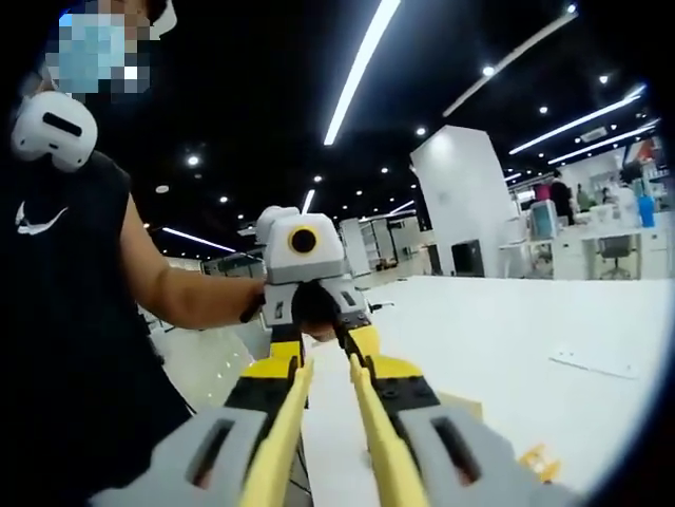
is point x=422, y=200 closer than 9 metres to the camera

Yes.

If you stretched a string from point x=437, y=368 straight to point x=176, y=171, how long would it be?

3.64 metres.

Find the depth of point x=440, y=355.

0.56 metres.

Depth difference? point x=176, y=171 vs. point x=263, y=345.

1.00 metres.

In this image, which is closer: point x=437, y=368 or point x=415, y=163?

Point x=437, y=368.

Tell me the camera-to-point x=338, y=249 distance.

0.21 metres.

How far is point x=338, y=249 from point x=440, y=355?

0.55 metres.

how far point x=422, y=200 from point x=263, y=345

3.46 metres.

